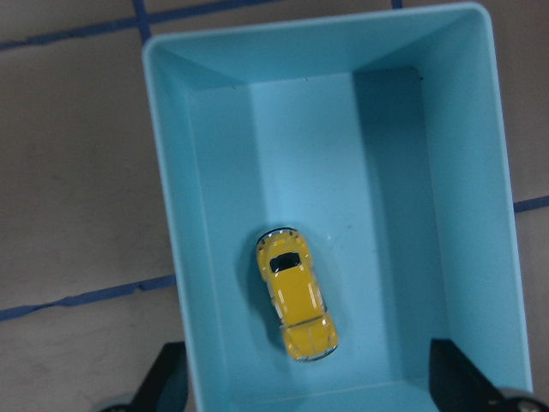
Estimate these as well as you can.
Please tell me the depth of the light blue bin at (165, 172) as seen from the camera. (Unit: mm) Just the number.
269

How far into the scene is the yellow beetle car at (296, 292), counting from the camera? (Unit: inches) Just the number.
13.2

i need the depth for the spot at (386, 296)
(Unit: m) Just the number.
0.380

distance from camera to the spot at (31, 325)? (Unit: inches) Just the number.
14.6

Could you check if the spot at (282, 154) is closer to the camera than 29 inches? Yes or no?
yes

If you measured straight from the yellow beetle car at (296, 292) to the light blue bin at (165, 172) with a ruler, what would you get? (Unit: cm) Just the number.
14.8

